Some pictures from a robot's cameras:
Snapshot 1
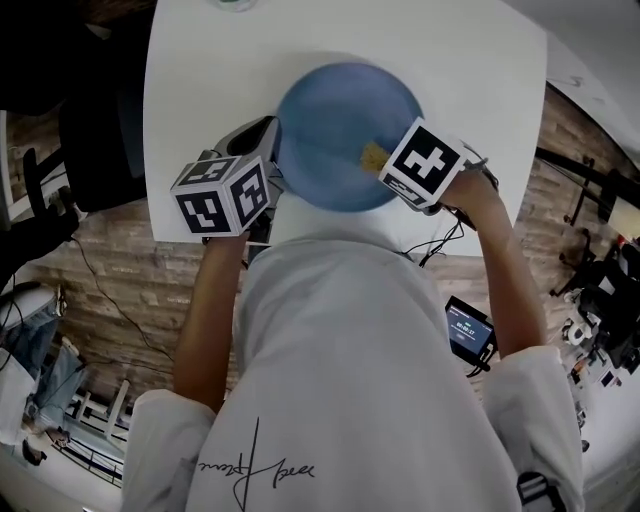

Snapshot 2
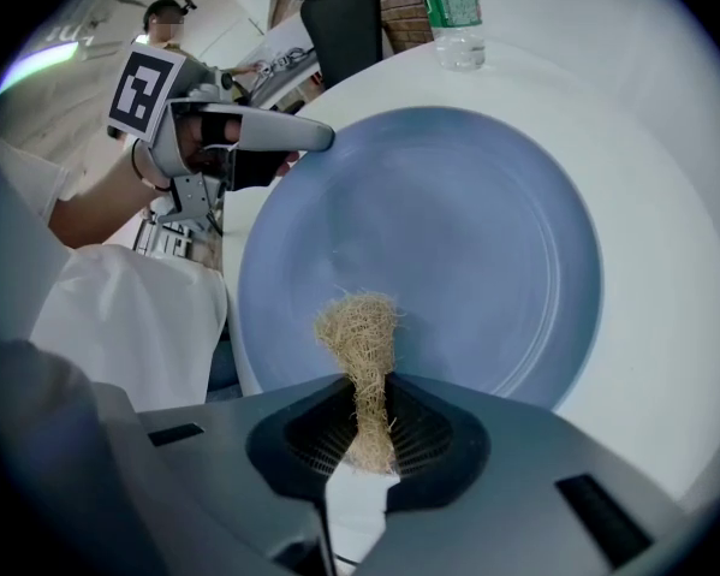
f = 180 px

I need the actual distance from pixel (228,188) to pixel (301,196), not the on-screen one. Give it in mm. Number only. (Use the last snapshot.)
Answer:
78
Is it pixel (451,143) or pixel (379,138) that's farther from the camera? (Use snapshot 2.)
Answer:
pixel (379,138)
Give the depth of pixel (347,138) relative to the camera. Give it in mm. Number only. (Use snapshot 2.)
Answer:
125
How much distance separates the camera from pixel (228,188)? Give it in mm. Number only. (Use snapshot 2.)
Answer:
145
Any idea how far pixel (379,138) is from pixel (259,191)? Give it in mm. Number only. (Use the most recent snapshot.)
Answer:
206
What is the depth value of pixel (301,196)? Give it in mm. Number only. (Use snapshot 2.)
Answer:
152
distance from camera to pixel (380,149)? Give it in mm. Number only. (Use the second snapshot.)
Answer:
123
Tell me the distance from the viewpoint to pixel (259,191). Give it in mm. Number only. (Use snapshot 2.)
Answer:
236
